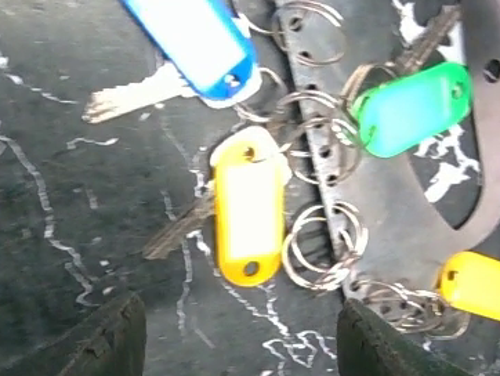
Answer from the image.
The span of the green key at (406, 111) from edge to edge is 0.9 in.
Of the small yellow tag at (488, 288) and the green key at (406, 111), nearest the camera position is the green key.
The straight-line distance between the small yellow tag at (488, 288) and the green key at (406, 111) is 3.2 in.
